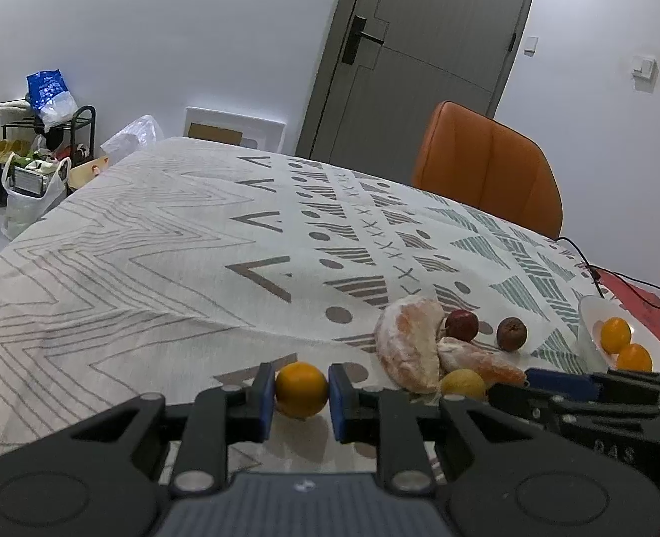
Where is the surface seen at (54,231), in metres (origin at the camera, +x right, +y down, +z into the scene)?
(-0.199, -0.030, 0.214)

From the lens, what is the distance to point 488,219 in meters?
0.55

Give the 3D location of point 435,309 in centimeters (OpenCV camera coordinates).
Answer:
(7.7, 2.9, 25.9)

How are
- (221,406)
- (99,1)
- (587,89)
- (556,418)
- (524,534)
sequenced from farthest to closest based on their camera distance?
(99,1) → (587,89) → (556,418) → (221,406) → (524,534)

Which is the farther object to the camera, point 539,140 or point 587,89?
point 539,140

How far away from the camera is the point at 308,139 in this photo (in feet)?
5.41

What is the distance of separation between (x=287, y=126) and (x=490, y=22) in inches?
45.29

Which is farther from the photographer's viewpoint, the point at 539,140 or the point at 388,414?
the point at 539,140

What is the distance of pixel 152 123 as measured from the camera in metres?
1.38

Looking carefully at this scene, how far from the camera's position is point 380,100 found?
1583 mm

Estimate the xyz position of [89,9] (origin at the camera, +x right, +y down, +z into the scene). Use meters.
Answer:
(-1.074, -1.229, 1.125)

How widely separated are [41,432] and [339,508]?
134 mm

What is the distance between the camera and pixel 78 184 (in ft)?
4.32

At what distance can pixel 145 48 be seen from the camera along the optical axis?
130.4 centimetres

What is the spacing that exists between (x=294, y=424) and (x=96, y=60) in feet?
6.12

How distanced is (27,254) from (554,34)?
1892mm

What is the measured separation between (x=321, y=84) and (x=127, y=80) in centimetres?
89.8

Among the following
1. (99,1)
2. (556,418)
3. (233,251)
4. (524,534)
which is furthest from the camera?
(99,1)

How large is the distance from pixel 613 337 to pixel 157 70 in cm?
179.3

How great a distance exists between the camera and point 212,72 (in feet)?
4.67

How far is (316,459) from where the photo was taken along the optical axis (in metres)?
0.15

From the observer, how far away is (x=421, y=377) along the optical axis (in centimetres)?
19.5
